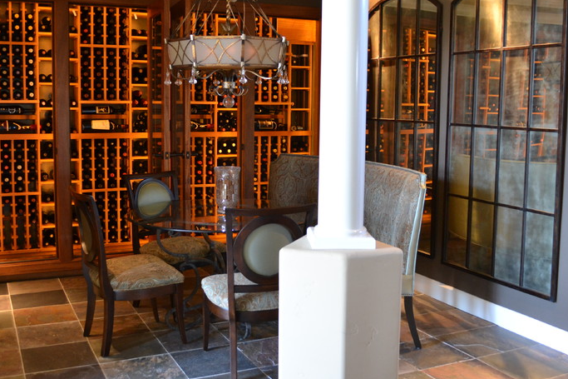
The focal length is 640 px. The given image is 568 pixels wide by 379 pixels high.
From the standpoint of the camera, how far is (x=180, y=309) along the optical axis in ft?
12.7

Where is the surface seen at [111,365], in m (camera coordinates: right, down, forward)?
(-0.95, 0.96, 3.57)

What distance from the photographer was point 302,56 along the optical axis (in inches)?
266

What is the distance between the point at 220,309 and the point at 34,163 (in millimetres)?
3328

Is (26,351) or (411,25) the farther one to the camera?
(411,25)

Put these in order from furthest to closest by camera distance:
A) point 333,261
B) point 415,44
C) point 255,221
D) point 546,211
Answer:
point 415,44 → point 546,211 → point 255,221 → point 333,261

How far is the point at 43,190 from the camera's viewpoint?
6.05 metres

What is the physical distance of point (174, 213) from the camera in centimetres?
419

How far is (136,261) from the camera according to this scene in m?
3.92

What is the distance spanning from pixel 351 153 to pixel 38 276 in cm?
388

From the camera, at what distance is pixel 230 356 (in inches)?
137

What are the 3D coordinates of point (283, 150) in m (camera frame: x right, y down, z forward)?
(-0.01, -0.41, 6.71)

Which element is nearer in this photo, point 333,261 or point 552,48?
point 333,261

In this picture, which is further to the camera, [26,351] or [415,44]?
[415,44]

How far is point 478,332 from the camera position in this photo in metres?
4.16

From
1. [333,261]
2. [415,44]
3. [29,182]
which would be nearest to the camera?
[333,261]

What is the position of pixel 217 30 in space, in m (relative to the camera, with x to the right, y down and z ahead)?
(-0.68, -1.62, 6.44)

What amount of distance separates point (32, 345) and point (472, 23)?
349 centimetres

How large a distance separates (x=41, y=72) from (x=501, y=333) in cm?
457

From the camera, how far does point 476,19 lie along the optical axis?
428 cm

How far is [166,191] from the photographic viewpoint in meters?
4.61

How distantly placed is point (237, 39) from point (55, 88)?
8.02ft

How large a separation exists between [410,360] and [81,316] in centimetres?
220
